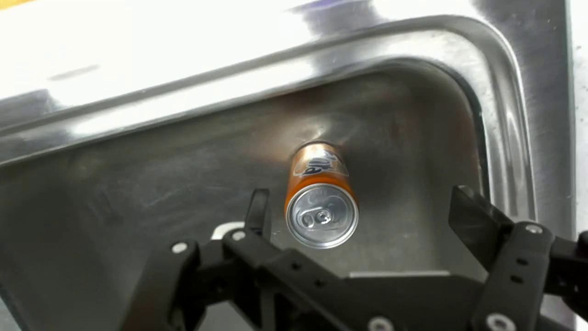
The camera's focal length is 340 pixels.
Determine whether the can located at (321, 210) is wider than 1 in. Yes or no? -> Yes
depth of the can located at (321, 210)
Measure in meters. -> 0.239
